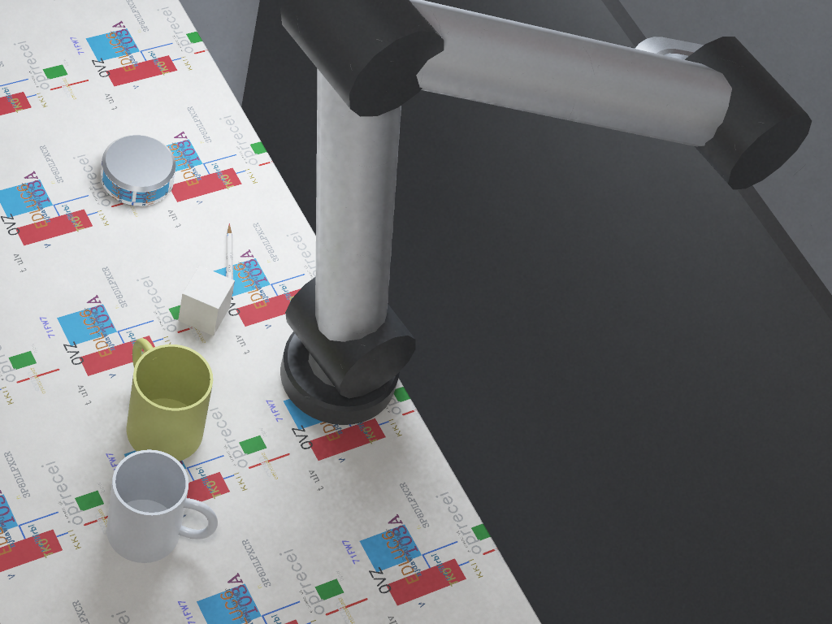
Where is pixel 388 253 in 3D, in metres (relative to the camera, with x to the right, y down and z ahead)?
(-0.027, -0.058, 2.019)

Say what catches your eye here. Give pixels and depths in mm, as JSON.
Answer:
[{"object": "block", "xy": [205, 301], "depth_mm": 2217}, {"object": "can", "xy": [137, 170], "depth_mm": 2328}]

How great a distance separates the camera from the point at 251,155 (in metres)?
2.418

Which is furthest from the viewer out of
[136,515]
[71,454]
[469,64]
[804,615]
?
[804,615]

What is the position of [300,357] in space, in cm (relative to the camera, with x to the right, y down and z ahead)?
(-12.7, 4.9, 221.8)

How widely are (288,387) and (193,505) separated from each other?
0.232m

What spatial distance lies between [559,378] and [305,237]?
469 millimetres

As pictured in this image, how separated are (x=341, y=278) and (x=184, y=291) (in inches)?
10.59

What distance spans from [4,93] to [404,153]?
67.3 centimetres

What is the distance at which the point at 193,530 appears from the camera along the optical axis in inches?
81.73

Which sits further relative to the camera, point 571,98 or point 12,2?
point 12,2

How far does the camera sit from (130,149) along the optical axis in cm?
234.4

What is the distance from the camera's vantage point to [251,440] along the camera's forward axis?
7.169 feet

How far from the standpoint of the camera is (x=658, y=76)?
6.017ft

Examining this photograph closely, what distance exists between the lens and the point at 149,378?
2146 mm

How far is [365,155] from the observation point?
183.4 cm

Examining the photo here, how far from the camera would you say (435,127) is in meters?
2.769

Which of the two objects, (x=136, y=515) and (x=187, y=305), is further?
(x=187, y=305)
